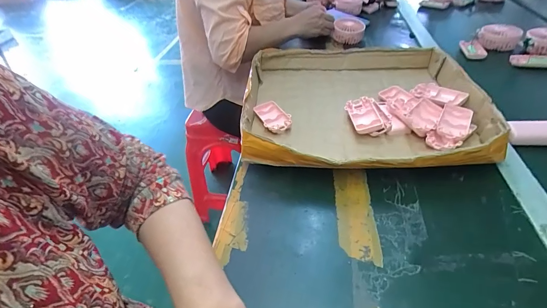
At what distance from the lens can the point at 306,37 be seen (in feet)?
3.045

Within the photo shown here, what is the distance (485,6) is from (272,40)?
89.0 cm

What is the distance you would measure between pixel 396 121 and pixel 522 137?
0.197 m

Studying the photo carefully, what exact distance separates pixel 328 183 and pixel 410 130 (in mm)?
187

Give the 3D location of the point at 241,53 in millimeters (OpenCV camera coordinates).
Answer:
(-79, -246, 777)

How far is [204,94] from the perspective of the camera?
1.006 meters

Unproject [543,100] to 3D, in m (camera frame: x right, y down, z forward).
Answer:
(0.666, -0.131, 0.779)

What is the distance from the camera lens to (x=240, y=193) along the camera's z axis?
473mm

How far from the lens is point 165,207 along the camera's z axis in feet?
1.009

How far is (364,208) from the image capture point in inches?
17.16

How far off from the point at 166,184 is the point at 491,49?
91.5cm

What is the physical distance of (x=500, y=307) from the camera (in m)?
0.325

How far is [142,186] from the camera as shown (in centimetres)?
31.7

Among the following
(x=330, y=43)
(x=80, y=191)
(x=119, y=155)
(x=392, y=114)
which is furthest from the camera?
(x=330, y=43)

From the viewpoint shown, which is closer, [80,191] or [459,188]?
[80,191]

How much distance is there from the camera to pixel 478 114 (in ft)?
1.793

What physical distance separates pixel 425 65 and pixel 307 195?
1.615 ft

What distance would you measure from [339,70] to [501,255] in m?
0.521

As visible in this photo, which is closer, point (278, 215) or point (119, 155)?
point (119, 155)

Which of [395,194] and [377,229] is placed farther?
[395,194]

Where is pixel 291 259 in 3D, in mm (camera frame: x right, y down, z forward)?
(21, 127, 384)

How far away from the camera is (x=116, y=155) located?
29.3 cm

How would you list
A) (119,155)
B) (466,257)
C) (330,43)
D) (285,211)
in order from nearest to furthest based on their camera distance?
(119,155), (466,257), (285,211), (330,43)
